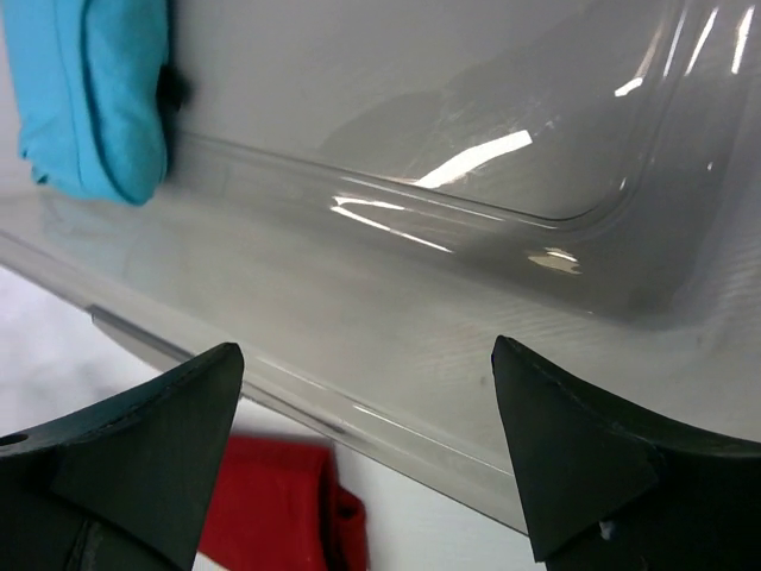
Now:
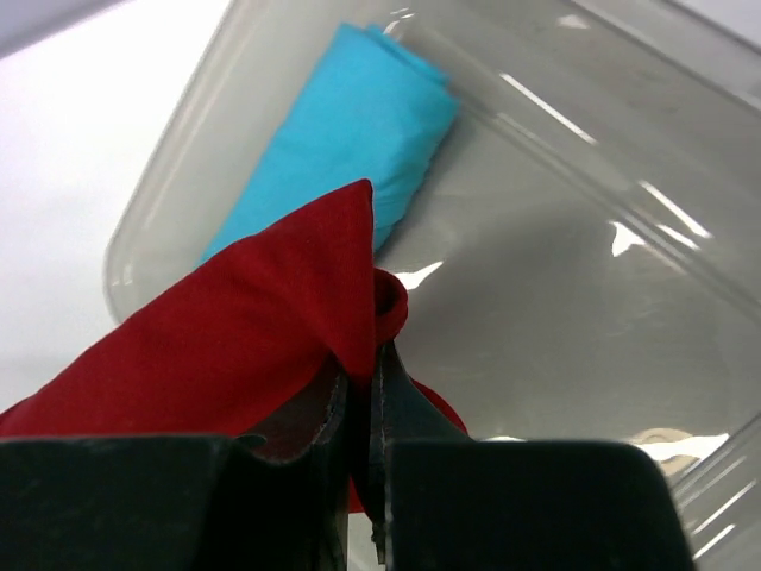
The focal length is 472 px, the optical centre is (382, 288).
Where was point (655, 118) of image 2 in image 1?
out of view
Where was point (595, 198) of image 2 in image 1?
out of view
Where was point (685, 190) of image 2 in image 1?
out of view
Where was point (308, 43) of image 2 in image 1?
out of view
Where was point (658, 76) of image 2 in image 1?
out of view
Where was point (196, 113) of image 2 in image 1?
out of view
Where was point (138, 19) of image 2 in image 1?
out of view
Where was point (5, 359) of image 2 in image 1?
out of view
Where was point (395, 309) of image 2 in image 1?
moved
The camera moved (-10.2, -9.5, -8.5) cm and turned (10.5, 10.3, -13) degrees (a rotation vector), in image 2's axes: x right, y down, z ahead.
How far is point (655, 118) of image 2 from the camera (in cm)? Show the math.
In image 1: out of view, so can't triangulate
Depth by eye ≈ 26.2 cm
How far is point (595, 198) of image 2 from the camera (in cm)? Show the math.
In image 1: out of view, so can't triangulate
Depth by eye ≈ 27.6 cm
